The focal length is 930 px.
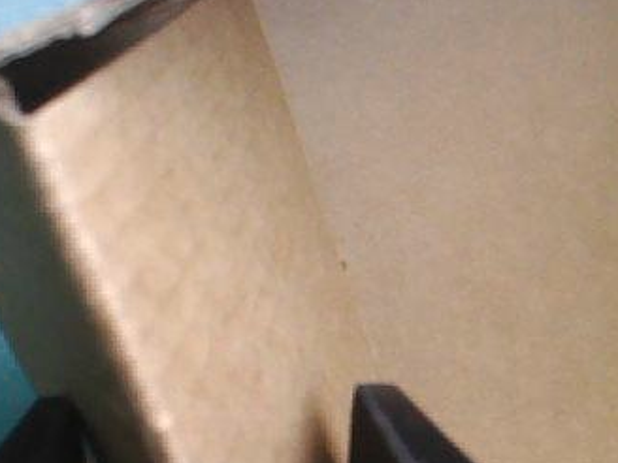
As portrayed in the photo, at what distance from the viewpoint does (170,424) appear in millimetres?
95

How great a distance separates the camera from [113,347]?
0.091 m

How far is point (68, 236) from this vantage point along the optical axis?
87mm

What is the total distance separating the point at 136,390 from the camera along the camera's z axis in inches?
3.65

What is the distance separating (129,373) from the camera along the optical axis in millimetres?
92

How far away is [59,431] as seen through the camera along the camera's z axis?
10.3 cm

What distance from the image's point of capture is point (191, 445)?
3.86 inches

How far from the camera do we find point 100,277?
0.089 meters
